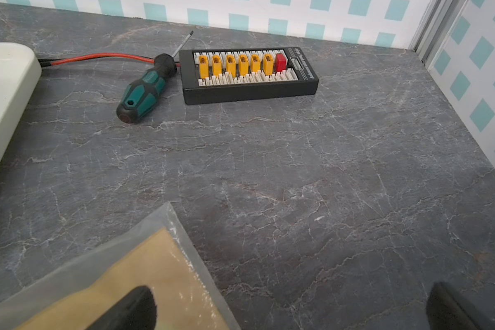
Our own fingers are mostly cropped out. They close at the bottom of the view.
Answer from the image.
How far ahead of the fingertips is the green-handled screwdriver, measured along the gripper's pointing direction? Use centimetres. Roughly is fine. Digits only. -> 18
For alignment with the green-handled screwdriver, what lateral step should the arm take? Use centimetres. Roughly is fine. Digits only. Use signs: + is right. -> -13
